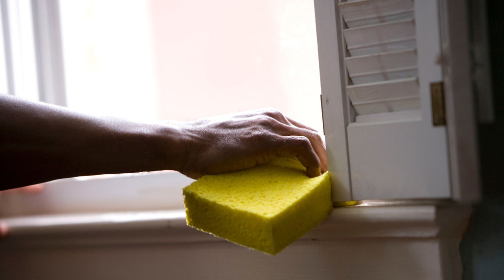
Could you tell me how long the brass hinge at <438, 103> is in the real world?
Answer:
0.046 m
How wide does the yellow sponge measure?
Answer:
0.095 m
